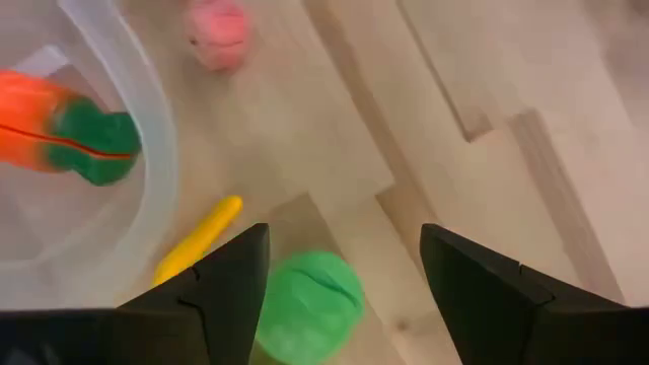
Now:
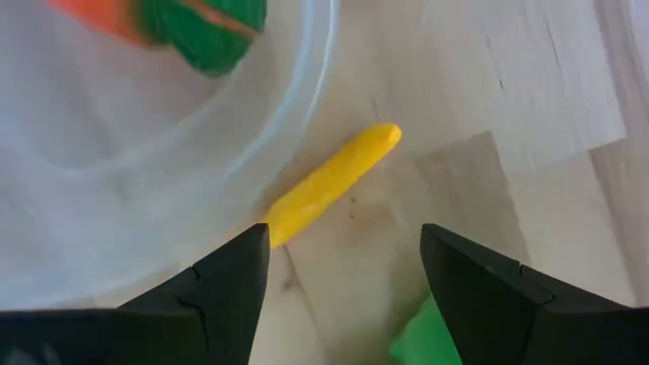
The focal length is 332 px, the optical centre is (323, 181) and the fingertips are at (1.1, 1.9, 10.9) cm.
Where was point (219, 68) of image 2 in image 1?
[108, 183]
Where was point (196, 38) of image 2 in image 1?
[87, 169]
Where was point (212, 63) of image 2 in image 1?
[105, 179]
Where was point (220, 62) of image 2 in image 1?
[108, 179]
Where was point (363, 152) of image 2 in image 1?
[217, 218]
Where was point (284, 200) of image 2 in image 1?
[166, 258]
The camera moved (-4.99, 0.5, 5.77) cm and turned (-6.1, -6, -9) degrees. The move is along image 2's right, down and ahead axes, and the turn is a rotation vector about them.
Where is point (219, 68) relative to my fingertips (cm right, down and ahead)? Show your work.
Same point in image 1: (108, 183)
Lens distortion: small
Without the rotation = (108, 183) rotated by (6.1, 6, 9) degrees = (157, 119)
Shift in x = 157 - 219 = -62 px
Pixels from centre = 157 - 323 = -166 px
Depth = (focal length * move right - pixels from centre * move ahead) / shift = (332 * (-4.99) - (-166) * 5.77) / (-62) = (-1656.68 - (-957.82)) / (-62) = -698.86 / (-62) = 11.3 cm
Right of the camera = (x - centre x) * depth / focal length = (219 - 323) * 11.3 / 332 = -3.5 cm
Down from the camera = (y - centre y) * depth / focal length = (68 - 181) * 11.3 / 332 = -3.8 cm
Offset = (right, down, depth) - fingertips = (-3.5, -3.8, 11.3) - (1.1, 1.9, 10.9) = (-4.6, -5.7, 0.4) cm
Would the fingertips close on that exact spot? no
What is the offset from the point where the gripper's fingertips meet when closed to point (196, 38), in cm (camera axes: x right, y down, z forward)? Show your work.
Same point in image 1: (87, 169)
Lens distortion: small
Without the rotation = (87, 169) rotated by (6.1, 6, 9) degrees = (140, 103)
Shift in y = 103 - 38 = 65 px
Pixels from centre = 103 - 181 = -78 px
Depth = (focal length * move down - pixels from centre * move ahead) / shift = (332 * 0.5 - (-78) * 5.77) / 65 = (166 - (-450.06)) / 65 = 616.06 / 65 = 9.5 cm
Right of the camera = (x - centre x) * depth / focal length = (196 - 323) * 9.5 / 332 = -3.6 cm
Down from the camera = (y - centre y) * depth / focal length = (38 - 181) * 9.5 / 332 = -4.1 cm
Offset = (right, down, depth) - fingertips = (-3.6, -4.1, 9.5) - (1.1, 1.9, 10.9) = (-4.7, -6.0, -1.4) cm
Would the fingertips close on that exact spot? no
